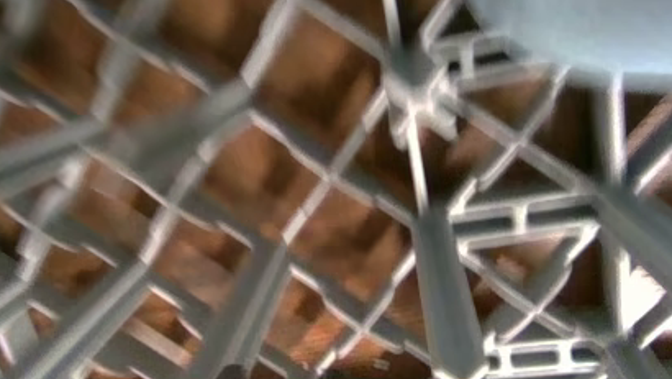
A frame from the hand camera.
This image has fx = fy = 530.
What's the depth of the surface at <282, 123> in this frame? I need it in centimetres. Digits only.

16.9

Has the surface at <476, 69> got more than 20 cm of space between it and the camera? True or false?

false

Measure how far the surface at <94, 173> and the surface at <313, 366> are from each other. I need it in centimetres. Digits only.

10.9

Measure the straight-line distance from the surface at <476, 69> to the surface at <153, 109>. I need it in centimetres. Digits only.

10.3

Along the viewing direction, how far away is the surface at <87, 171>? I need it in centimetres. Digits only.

18.2

